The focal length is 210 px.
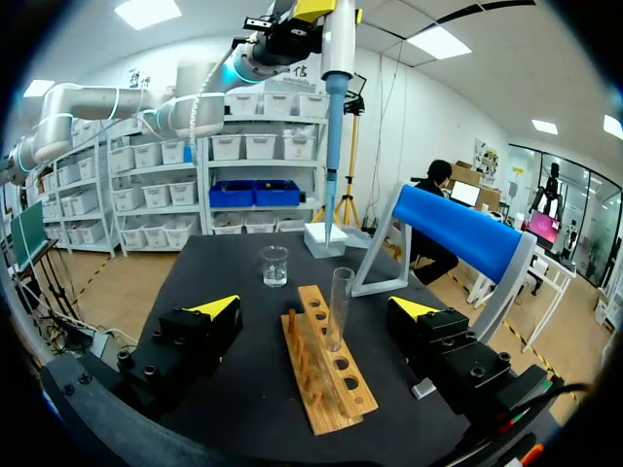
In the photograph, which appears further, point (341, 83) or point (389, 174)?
point (389, 174)

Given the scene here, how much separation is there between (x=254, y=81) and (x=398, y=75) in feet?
9.720

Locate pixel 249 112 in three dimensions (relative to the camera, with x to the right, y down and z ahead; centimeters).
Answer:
(-60.4, -105.7, 160.3)

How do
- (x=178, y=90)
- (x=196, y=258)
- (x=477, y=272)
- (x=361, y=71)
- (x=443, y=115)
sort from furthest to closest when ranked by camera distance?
(x=443, y=115)
(x=361, y=71)
(x=477, y=272)
(x=196, y=258)
(x=178, y=90)

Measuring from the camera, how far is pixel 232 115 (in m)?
1.496

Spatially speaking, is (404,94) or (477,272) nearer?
(477,272)

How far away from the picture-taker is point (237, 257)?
58.7 cm

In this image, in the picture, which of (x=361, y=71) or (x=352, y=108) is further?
(x=361, y=71)

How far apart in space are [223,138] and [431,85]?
10.388ft

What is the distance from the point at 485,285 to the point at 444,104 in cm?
289.1

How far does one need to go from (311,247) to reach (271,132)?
183.3 cm

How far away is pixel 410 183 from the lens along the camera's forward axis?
2218mm

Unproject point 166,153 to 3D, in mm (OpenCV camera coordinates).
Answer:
(-1427, -716, 1499)

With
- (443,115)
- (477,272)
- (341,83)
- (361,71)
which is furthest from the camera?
(443,115)

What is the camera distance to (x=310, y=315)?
0.946 ft

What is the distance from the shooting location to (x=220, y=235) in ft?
2.332

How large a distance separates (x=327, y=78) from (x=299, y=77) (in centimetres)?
244.2

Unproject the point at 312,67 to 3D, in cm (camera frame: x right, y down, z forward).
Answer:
(-3.2, -191.3, 191.1)

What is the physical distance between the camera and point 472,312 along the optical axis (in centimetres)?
129.7

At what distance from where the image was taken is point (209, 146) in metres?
1.660

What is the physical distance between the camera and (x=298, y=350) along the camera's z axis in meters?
0.281

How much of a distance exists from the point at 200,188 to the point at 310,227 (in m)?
1.480

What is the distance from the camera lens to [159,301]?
353mm
